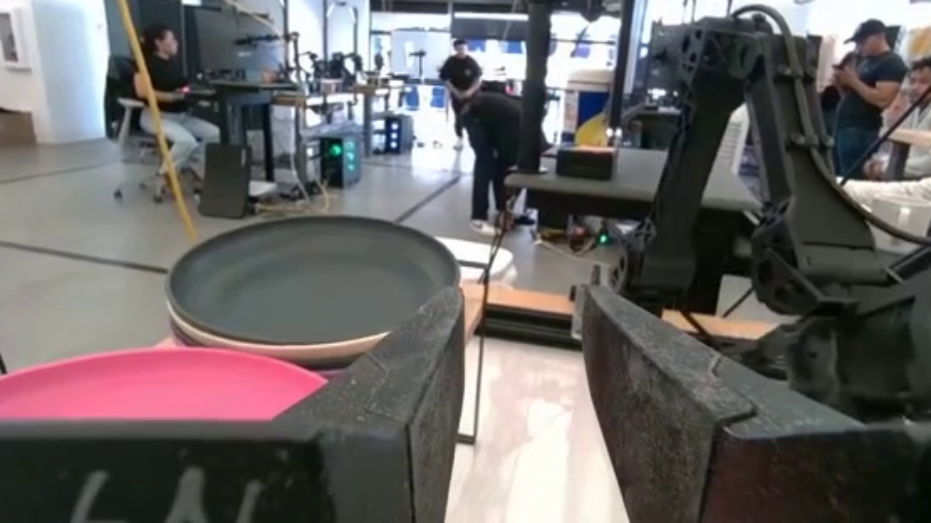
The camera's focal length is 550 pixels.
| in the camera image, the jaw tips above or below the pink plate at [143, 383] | Above |
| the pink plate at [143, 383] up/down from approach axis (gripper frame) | 10 centimetres down |
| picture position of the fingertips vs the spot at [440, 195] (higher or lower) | Lower |
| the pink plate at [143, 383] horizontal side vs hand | Left |
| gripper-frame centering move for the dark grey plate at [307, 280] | 14 centimetres to the left / 12 centimetres down |
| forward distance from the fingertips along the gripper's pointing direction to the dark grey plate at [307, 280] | 28 centimetres |
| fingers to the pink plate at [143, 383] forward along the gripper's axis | 12 centimetres |
